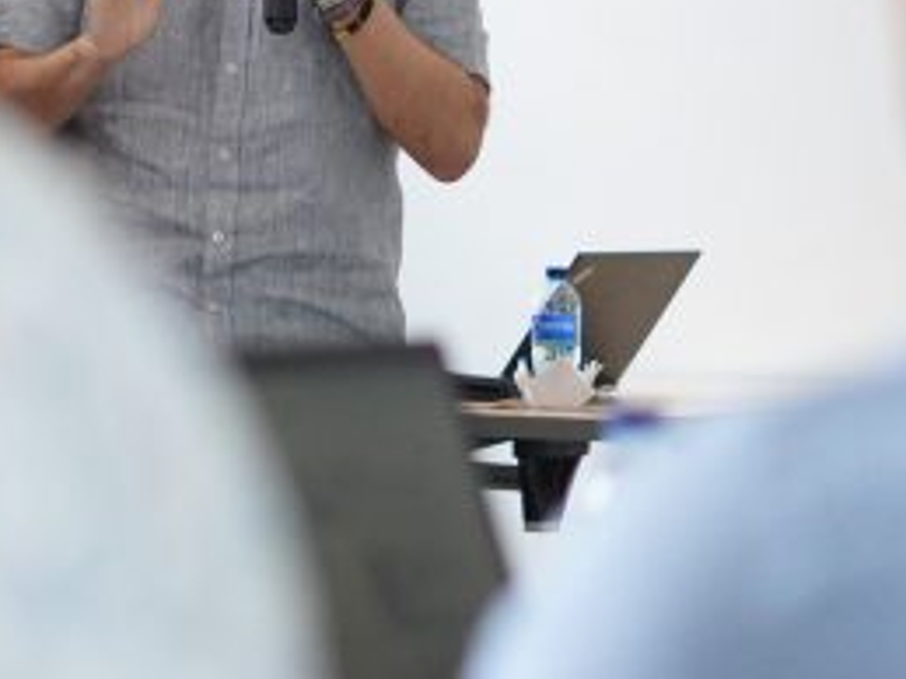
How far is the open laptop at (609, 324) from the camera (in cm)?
453.1
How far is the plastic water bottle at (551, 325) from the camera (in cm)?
448.4
